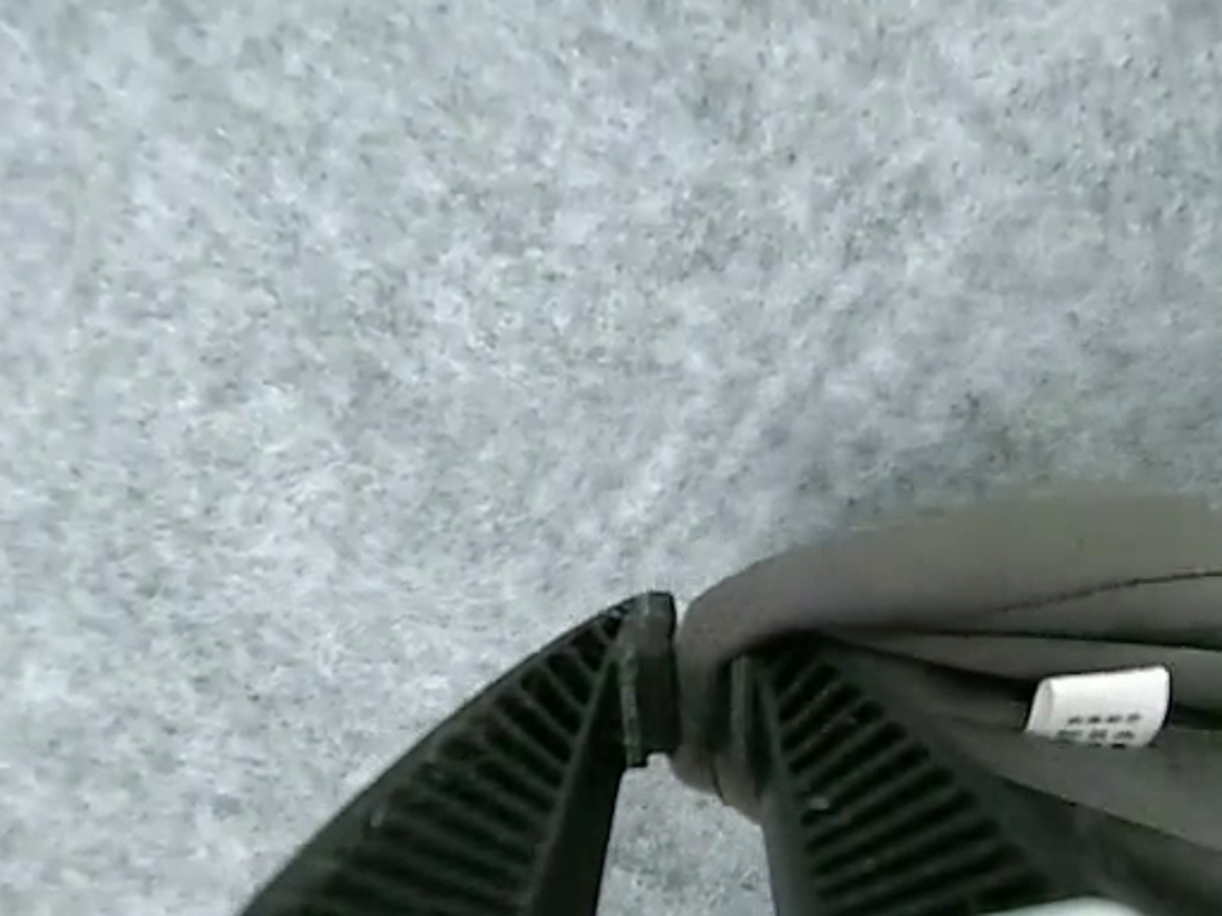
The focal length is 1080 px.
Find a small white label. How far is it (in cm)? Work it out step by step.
Pixel: (1096, 709)
Opposite edges: (1031, 706), (1168, 706)
Size in the image = 1168 - 1031 = 137 px
Real size: about 1.8 cm
Depth = focal length * real size / size in the image = 1080 * 1.8 / 137 = 14.2 cm
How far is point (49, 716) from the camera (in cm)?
16.5
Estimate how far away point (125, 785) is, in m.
0.17
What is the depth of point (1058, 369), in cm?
15.5
